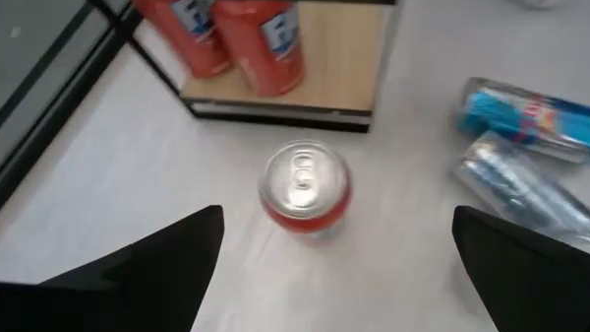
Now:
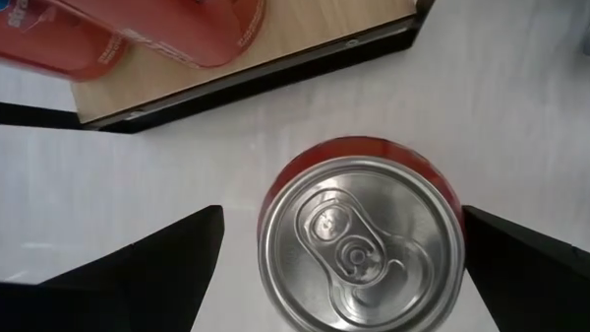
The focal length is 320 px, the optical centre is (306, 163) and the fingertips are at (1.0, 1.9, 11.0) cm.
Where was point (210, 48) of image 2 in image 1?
[267, 86]
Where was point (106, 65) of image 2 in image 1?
[213, 73]
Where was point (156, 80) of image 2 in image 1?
[231, 92]
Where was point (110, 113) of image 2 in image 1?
[198, 97]
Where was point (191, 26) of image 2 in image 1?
[267, 70]
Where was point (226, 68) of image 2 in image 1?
[268, 100]
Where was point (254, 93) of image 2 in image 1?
[276, 123]
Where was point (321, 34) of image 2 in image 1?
[321, 102]
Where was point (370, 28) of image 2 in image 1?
[345, 109]
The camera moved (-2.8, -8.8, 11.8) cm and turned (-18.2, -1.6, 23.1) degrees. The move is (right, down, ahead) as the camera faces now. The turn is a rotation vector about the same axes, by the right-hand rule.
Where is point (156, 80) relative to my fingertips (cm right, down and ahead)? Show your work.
Same point in image 1: (231, 92)
Lens distortion: small
Without the rotation = (231, 92) rotated by (18.2, 1.6, -23.1) degrees = (186, 17)
Shift in y = 17 − 80 = -63 px
Pixels from centre = 17 − 163 = -146 px
Depth = (focal length × move down − pixels from centre × move ahead) ÷ shift = (320 × (-8.8) − (-146) × 11.8) ÷ (-63) = (-2816 − (-1722.8)) ÷ (-63) = -1093.2 ÷ (-63) = 17.4 cm
Right of the camera = (x − centre x) × depth ÷ focal length = (156 − 306) × 17.4 ÷ 320 = -8.2 cm
Down from the camera = (y − centre y) × depth ÷ focal length = (80 − 163) × 17.4 ÷ 320 = -4.5 cm
From the fingertips = (right, down, depth) − fingertips = (-8.2, -4.5, 17.4) − (1.0, 1.9, 11.0) = (-9.2, -6.4, 6.4) cm
Between the fingers? no
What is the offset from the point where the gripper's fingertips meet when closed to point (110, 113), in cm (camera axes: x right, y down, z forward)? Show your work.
Same point in image 1: (198, 97)
Lens distortion: small
Without the rotation = (198, 97) rotated by (18.2, 1.6, -23.1) degrees = (157, 38)
Shift in y = 38 − 113 = -75 px
Pixels from centre = 38 − 163 = -125 px
Depth = (focal length × move down − pixels from centre × move ahead) ÷ shift = (320 × (-8.8) − (-125) × 11.8) ÷ (-75) = (-2816 − (-1475)) ÷ (-75) = -1341 ÷ (-75) = 17.9 cm
Right of the camera = (x − centre x) × depth ÷ focal length = (110 − 306) × 17.9 ÷ 320 = -11.0 cm
Down from the camera = (y − centre y) × depth ÷ focal length = (113 − 163) × 17.9 ÷ 320 = -2.8 cm
From the fingertips = (right, down, depth) − fingertips = (-11.0, -2.8, 17.9) − (1.0, 1.9, 11.0) = (-12.0, -4.7, 6.9) cm
Between the fingers? no
